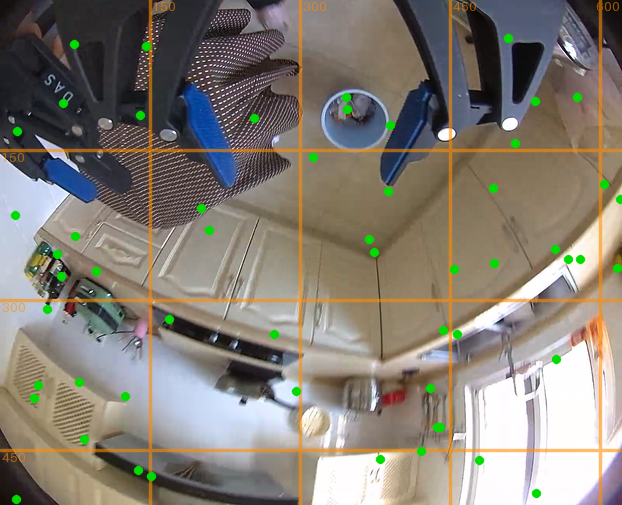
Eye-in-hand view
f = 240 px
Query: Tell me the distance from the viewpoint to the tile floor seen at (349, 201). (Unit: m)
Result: about 1.328 m
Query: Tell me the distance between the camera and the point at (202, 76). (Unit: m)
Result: about 0.309 m
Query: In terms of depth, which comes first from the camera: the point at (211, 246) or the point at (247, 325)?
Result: the point at (247, 325)
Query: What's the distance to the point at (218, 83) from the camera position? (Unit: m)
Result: about 0.338 m
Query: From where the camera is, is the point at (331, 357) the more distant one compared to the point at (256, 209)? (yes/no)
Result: no
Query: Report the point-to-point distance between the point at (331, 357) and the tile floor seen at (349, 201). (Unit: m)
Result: about 0.845 m
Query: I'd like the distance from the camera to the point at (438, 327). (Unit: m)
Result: about 0.830 m
